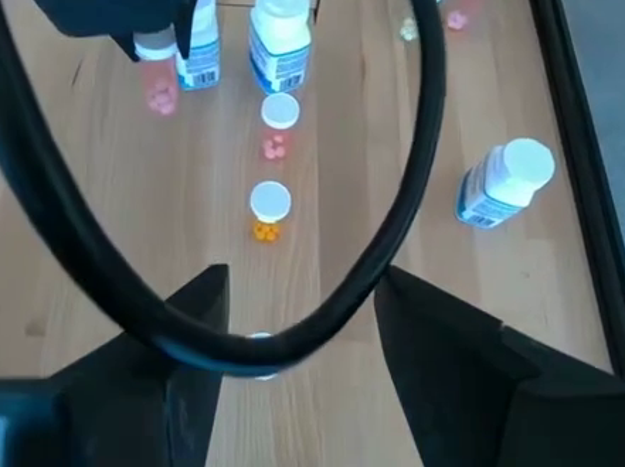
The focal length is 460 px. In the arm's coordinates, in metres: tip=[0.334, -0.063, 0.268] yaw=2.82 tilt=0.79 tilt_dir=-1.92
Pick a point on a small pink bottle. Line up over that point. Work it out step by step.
Small pink bottle: pixel (278, 106)
Spot straight below the gripper: (256, 376)
Error right in the image ≈ 0.012 m
Error up in the image ≈ 0.177 m
Image right, in the arm's axes = (cos(yaw), sin(yaw)) = (cos(2.82), sin(2.82)) = (-0.949, 0.316)
Image up, in the arm's axes = (-sin(yaw), cos(yaw)) = (-0.316, -0.949)
Move = error right × image right + error up × image up = 0.012 × (-0.949, 0.316) + 0.177 × (-0.316, -0.949) = (-0.067, -0.164) m
Target = tip + move = (0.334, -0.063) + (-0.067, -0.164) = (0.267, -0.227) m
Length of the move = √((-0.067)² + (-0.164)²) = 0.177 m
Lined up to begin with (within 0.02 m)? 0.177 ≥ 0.02, so no
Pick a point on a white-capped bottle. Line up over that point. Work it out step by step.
White-capped bottle: pixel (502, 184)
Spot straight below the gripper: (256, 376)
Error right in the image ≈ 0.188 m
Error up in the image ≈ 0.138 m
Image right, in the arm's axes = (cos(yaw), sin(yaw)) = (cos(2.82), sin(2.82)) = (-0.949, 0.316)
Image up, in the arm's axes = (-sin(yaw), cos(yaw)) = (-0.316, -0.949)
Move = error right × image right + error up × image up = 0.188 × (-0.949, 0.316) + 0.138 × (-0.316, -0.949) = (-0.222, -0.072) m
Target = tip + move = (0.334, -0.063) + (-0.222, -0.072) = (0.112, -0.135) m
Length of the move = √((-0.222)² + (-0.072)²) = 0.233 m
Lined up to begin with (within 0.02 m)? 0.233 ≥ 0.02, so no
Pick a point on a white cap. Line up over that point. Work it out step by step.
White cap: pixel (269, 200)
Spot straight below the gripper: (256, 376)
Error right in the image ≈ 0.005 m
Error up in the image ≈ 0.104 m
Image right, in the arm's axes = (cos(yaw), sin(yaw)) = (cos(2.82), sin(2.82)) = (-0.949, 0.316)
Image up, in the arm's axes = (-sin(yaw), cos(yaw)) = (-0.316, -0.949)
Move = error right × image right + error up × image up = 0.005 × (-0.949, 0.316) + 0.104 × (-0.316, -0.949) = (-0.038, -0.097) m
Target = tip + move = (0.334, -0.063) + (-0.038, -0.097) = (0.296, -0.160) m
Length of the move = √((-0.038)² + (-0.097)²) = 0.104 m
Lined up to begin with (within 0.02 m)? 0.104 ≥ 0.02, so no
